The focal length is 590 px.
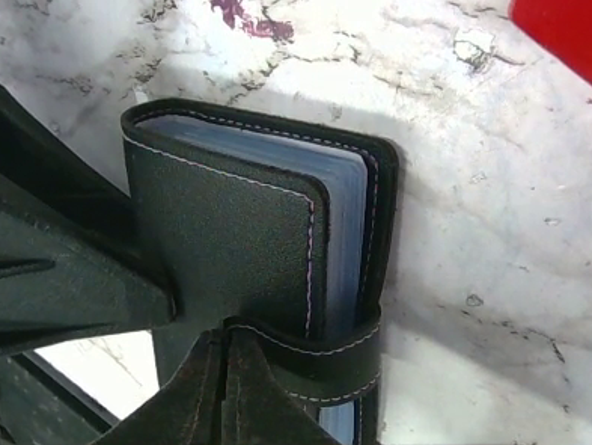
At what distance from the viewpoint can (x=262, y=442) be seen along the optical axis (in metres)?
0.078

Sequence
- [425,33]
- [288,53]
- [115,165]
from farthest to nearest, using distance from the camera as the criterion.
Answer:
[115,165]
[288,53]
[425,33]

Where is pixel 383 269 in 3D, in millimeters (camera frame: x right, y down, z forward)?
(21, 12, 147)

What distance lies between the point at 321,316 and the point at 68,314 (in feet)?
0.231

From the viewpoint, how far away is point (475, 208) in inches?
5.15

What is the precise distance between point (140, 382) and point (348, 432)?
12.6 centimetres

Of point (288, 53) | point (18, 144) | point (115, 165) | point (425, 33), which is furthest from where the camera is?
point (115, 165)

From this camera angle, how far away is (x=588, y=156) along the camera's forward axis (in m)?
0.114

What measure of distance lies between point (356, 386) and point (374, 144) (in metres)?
0.059

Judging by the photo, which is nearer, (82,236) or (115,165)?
(82,236)

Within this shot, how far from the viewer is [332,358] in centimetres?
13.9

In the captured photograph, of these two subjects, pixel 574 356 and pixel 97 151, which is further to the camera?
pixel 97 151

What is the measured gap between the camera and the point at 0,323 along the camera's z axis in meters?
0.153

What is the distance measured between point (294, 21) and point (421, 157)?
4.2 cm

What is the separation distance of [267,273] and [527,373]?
0.214ft

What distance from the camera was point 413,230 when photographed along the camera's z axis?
14.2 centimetres

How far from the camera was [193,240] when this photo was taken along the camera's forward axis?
15.0cm

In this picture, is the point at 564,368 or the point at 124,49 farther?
the point at 124,49

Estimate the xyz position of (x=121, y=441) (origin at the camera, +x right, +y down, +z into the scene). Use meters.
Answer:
(-0.024, 0.030, 0.077)

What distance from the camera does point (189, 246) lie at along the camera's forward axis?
0.152 m

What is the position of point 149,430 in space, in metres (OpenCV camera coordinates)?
(-0.021, 0.030, 0.081)

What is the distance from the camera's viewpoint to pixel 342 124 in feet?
0.465
